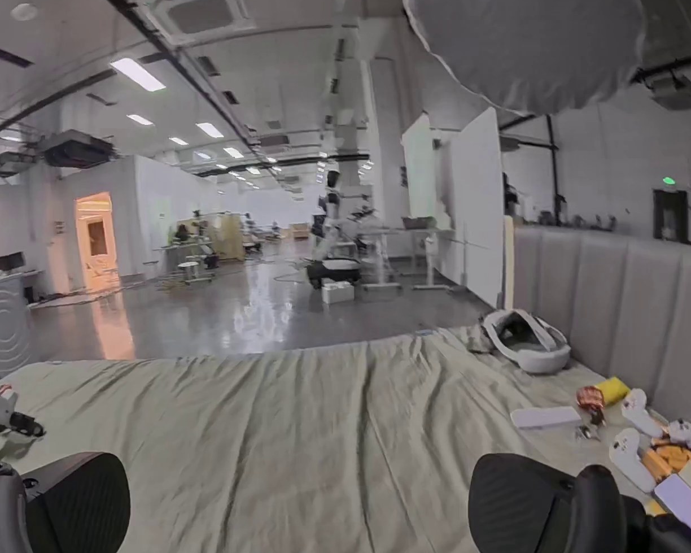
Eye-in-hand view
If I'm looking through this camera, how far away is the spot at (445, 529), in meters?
0.33 m.
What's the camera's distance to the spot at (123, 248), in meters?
5.85 m.
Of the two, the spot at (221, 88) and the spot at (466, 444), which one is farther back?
The spot at (221, 88).
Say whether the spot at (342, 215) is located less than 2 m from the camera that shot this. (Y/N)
N.
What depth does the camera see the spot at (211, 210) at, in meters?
6.87 m.
